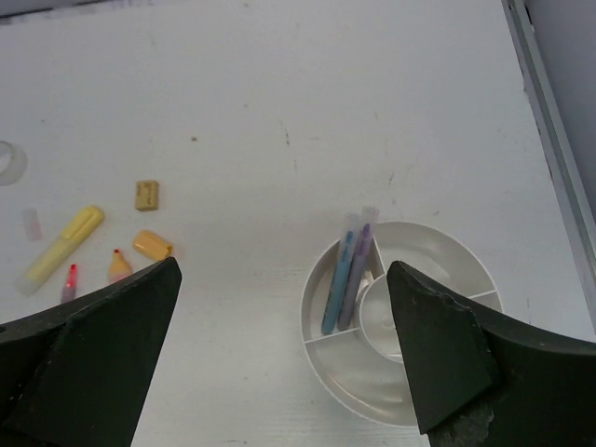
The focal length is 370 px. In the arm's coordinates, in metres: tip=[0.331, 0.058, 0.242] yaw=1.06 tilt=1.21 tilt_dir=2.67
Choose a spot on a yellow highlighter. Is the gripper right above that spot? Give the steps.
Yellow highlighter: pixel (89, 216)
Spot straight below the gripper: (311, 306)
Error right in the picture ≈ -0.249 m
Error up in the picture ≈ 0.106 m
Picture right, in the arm's axes = (cos(yaw), sin(yaw)) = (cos(1.06), sin(1.06)) = (0.489, 0.872)
Picture up, in the arm's axes = (-sin(yaw), cos(yaw)) = (-0.872, 0.489)
Move = error right · picture right + error up · picture up = -0.249 · (0.489, 0.872) + 0.106 · (-0.872, 0.489) = (-0.214, -0.165) m
Goal = tip + move = (0.331, 0.058) + (-0.214, -0.165) = (0.117, -0.107) m
Length of the move = √((-0.214)² + (-0.165)²) = 0.270 m
Lined up (within 0.02 m)? 0.270 ≥ 0.02, so no
